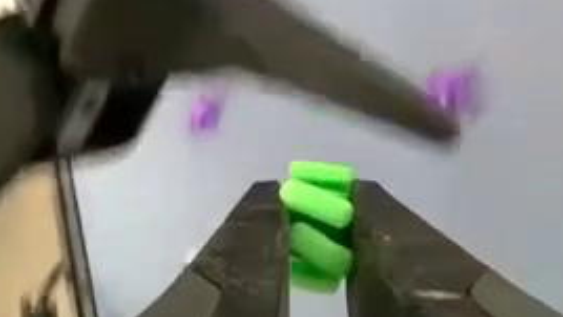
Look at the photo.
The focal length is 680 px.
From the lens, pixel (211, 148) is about 0.405m away.
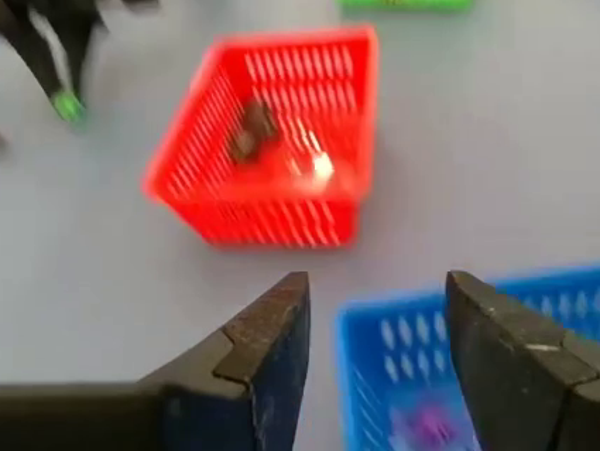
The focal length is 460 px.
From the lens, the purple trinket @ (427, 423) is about 0.192m away.
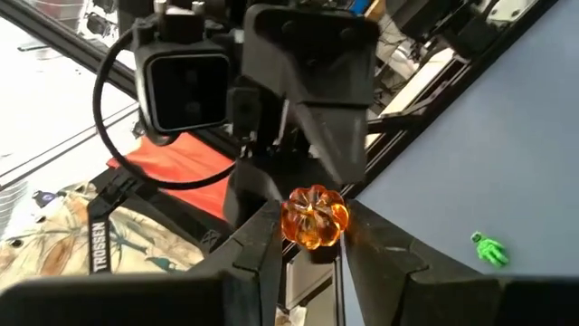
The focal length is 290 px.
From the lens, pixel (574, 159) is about 0.243m away.
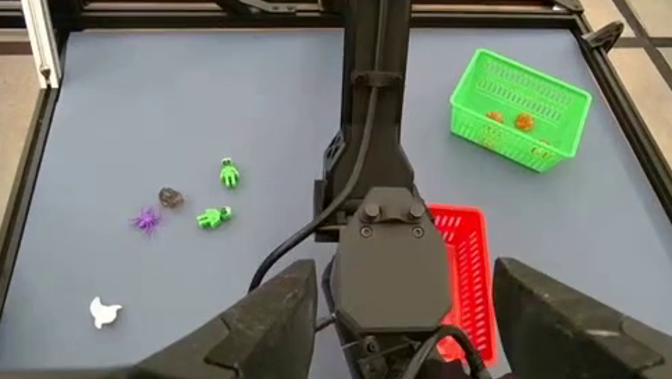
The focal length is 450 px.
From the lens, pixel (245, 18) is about 0.646m away.
